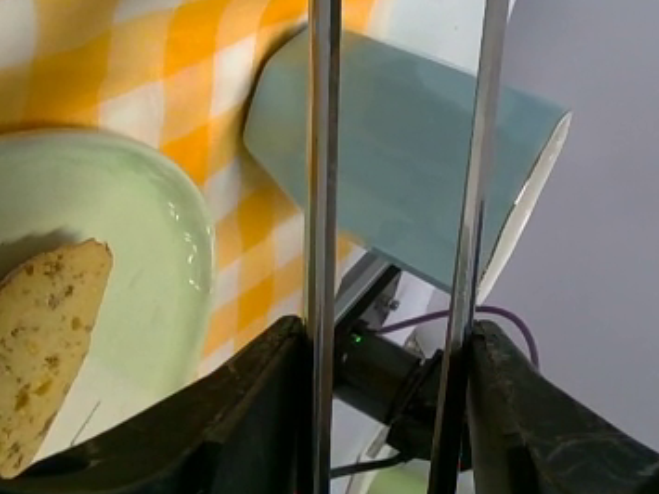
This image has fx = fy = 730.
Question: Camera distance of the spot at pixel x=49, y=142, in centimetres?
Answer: about 18.4 centimetres

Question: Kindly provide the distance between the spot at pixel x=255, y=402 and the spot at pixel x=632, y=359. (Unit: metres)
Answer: about 0.775 metres

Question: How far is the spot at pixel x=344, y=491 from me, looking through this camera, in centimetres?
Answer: about 101.2 centimetres

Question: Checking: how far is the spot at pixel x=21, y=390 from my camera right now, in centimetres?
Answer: about 19.2 centimetres

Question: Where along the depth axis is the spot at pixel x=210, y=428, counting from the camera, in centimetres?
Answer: about 9.0 centimetres

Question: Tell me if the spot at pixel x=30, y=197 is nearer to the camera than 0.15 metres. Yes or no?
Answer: no

